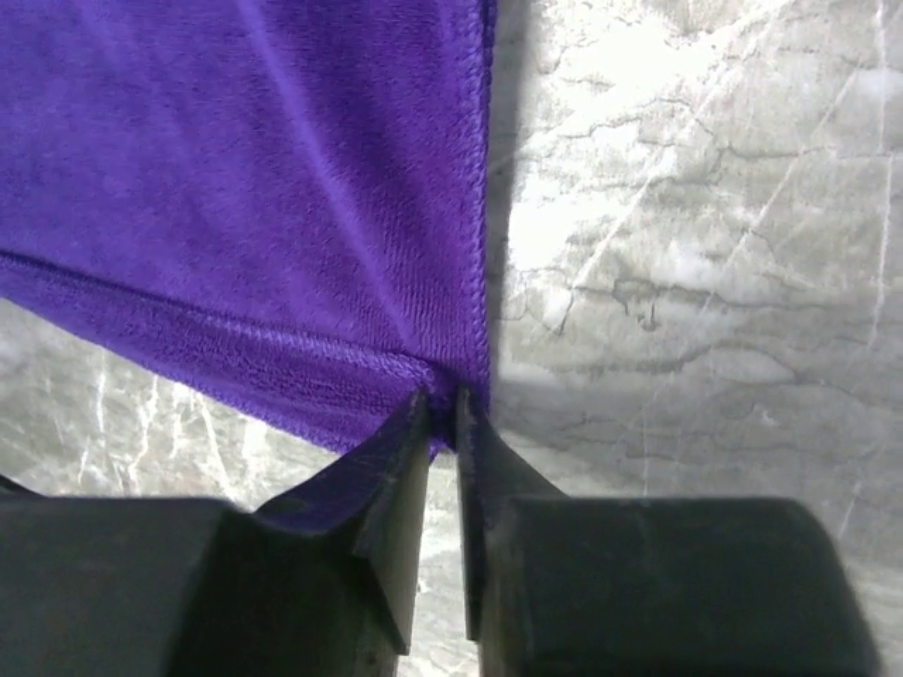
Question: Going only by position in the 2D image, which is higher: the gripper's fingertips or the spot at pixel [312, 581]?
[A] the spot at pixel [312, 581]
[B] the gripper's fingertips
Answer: B

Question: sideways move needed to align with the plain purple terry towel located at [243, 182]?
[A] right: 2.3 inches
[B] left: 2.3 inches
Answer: B

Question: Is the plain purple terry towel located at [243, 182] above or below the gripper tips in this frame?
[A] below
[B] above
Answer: B

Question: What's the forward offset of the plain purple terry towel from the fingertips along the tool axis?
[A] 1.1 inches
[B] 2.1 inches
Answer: B

